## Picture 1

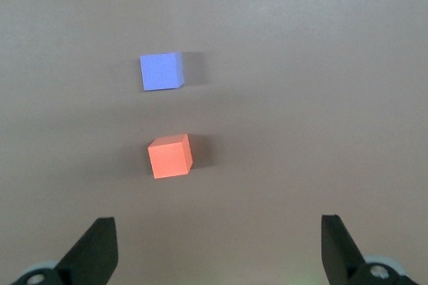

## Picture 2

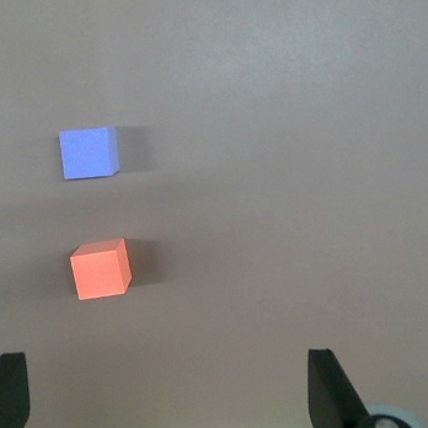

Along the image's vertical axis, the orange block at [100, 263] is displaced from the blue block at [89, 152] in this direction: down.
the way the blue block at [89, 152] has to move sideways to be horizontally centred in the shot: right.
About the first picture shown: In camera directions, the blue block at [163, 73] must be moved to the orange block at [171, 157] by 0.009 m right, 0.147 m down and 0.024 m forward.
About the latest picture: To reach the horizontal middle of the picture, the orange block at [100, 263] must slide right.
